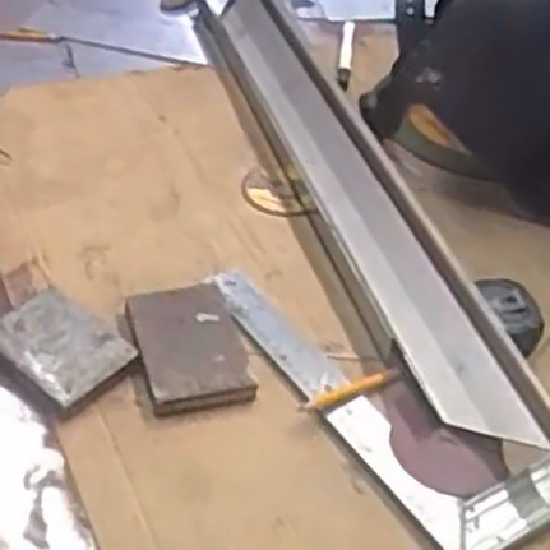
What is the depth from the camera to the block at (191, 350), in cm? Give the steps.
Edge pixels: (172, 288), (206, 409)
True size parallel to the image plane: about 9.4 cm
Size in pixels = sqrt((206 - 172)^2 + (409 - 288)^2) = 126 px
Focal length: about 970 px
Depth = focal length * true size / size in pixels = 970 * 9.4 / 126 = 72.4 cm
